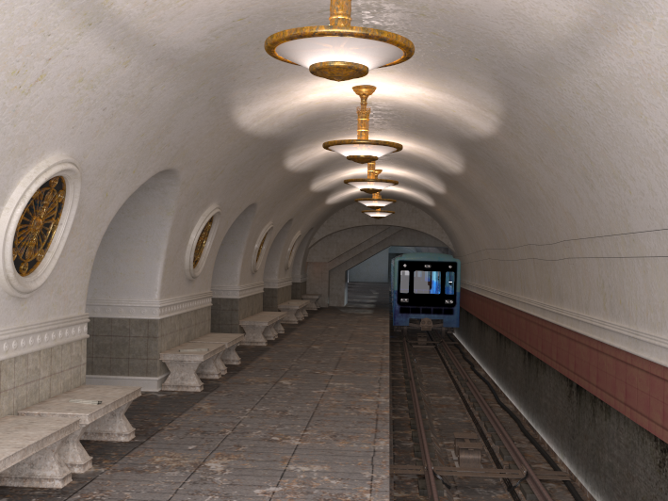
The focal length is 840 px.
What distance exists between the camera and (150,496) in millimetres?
6383

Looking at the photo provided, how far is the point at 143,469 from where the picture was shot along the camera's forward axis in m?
7.18

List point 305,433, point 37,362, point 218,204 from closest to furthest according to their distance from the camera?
1. point 37,362
2. point 305,433
3. point 218,204

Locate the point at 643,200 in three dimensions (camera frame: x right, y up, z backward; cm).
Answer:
(271, 44, -730)

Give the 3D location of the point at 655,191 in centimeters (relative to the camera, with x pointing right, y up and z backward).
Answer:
(266, 49, -690)

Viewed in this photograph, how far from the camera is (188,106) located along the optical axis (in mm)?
8555

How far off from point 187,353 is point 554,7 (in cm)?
732

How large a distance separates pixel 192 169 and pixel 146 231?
1.22m

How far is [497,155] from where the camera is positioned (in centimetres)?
1176

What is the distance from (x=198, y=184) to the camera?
1126 cm

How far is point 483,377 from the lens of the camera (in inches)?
820

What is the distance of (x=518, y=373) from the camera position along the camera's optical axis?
53.8 feet

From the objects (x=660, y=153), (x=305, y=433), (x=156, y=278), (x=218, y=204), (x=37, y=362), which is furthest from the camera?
(x=218, y=204)

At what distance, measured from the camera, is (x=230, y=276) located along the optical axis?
1730 centimetres

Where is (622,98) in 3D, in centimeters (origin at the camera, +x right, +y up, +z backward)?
(219, 115, -632)

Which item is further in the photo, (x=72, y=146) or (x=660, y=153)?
(x=72, y=146)

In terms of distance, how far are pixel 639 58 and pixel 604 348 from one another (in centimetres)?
483

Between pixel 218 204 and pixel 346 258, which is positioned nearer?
pixel 218 204

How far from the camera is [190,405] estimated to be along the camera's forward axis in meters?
10.3

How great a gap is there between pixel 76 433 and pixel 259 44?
3852mm

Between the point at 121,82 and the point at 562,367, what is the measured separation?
767 centimetres

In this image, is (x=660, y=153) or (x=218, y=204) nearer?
(x=660, y=153)

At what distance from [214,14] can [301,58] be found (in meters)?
1.48
